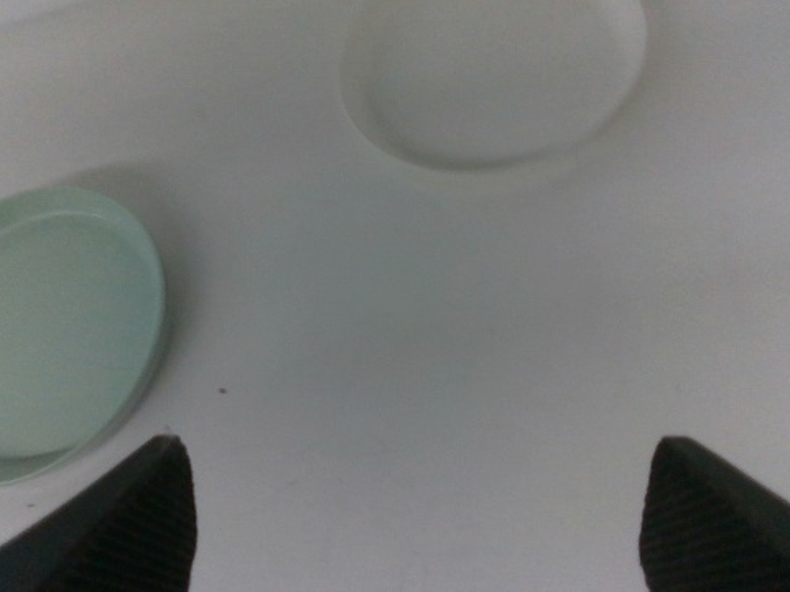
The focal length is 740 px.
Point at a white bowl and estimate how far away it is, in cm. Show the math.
Location: (497, 74)
Edges: (341, 86), (634, 86)
Size in pixels = 634 - 341 = 293 px
Physical size ≈ 17.6 cm
Depth = focal length · physical size / size in pixels = 740 · 17.6 / 293 = 44.5 cm
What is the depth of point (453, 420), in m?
0.388
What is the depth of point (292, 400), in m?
0.411
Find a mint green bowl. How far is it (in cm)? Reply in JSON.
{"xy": [23, 334], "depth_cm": 46.8}
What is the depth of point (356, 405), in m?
0.402
